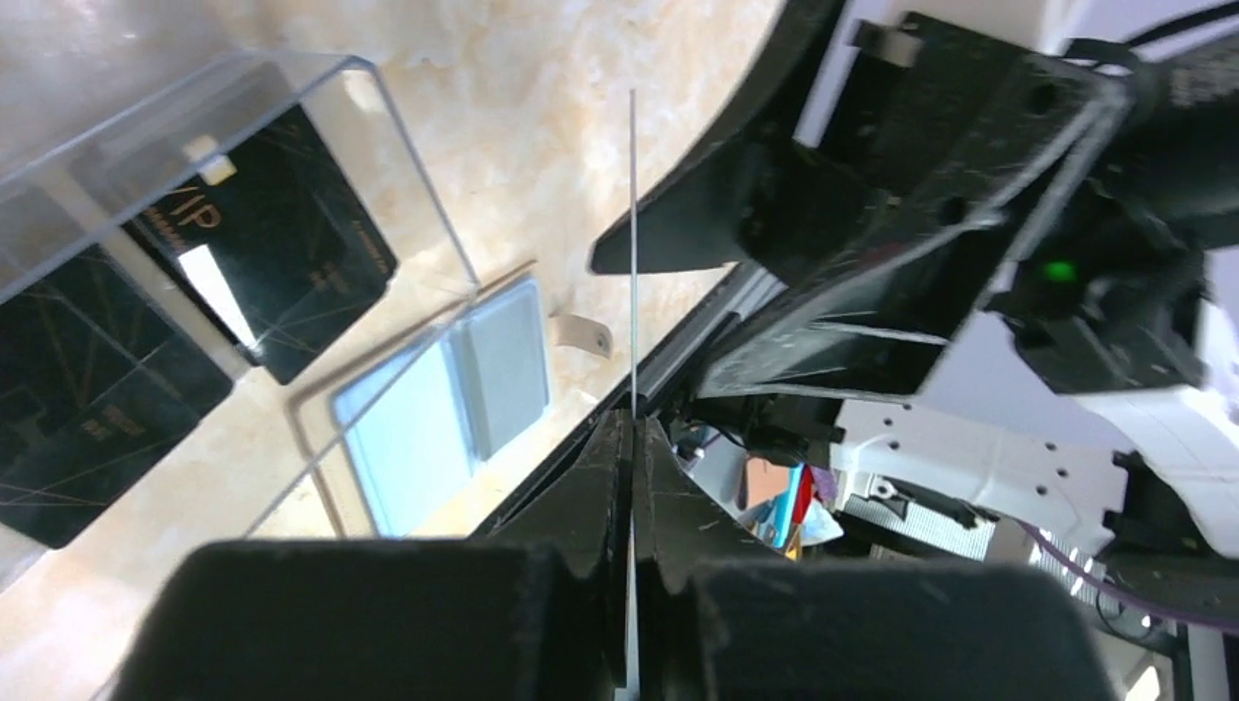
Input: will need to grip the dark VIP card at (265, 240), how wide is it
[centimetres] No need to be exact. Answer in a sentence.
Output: The true width of the dark VIP card at (265, 240) is 6 centimetres.
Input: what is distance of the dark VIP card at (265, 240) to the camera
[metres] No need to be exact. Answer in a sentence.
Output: The distance from the camera to the dark VIP card at (265, 240) is 0.20 metres.
